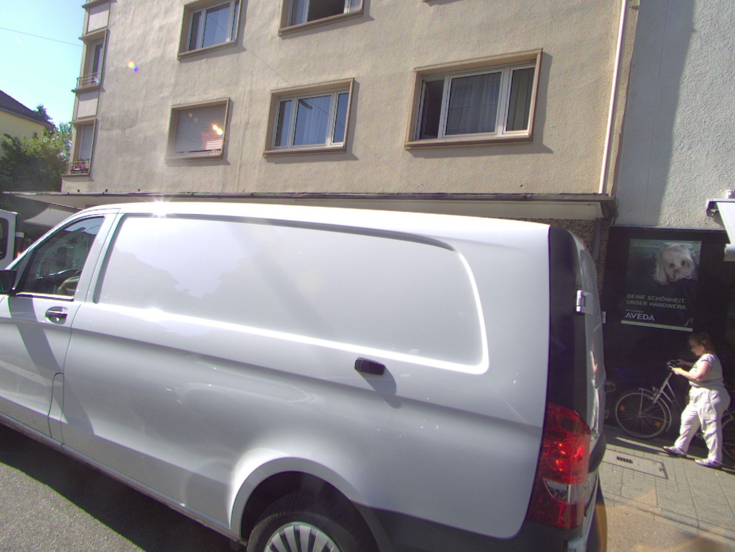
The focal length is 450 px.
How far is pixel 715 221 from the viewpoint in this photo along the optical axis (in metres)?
6.19

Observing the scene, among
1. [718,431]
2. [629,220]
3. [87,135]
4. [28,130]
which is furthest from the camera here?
[28,130]

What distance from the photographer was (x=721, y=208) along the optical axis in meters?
5.90

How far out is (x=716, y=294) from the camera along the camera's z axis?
6064 millimetres

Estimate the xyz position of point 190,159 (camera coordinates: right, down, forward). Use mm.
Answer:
(-4647, -2919, 11915)

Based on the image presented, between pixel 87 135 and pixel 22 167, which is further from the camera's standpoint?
pixel 22 167

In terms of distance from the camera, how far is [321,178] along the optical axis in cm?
970

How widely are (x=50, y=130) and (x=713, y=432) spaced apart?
52.4 metres

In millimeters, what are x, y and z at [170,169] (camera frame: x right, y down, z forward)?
(-5365, -2793, 12338)

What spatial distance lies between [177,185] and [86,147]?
5583 millimetres

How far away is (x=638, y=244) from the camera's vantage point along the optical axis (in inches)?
260

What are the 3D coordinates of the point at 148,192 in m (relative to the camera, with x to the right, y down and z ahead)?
(-6.20, -2.27, 12.78)

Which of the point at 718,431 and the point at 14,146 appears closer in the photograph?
the point at 718,431

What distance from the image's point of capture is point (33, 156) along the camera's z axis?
35.1 metres

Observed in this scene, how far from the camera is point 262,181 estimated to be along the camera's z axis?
34.6 ft

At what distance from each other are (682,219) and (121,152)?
554 inches

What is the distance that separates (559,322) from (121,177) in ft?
48.3

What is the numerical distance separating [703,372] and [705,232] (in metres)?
1.96

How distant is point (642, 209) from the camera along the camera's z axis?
6.62 meters

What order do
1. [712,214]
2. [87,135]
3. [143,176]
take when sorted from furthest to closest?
[87,135] → [143,176] → [712,214]

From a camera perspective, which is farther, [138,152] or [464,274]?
[138,152]

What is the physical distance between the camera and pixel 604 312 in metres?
1.55

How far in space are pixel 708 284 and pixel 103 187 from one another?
15215 millimetres
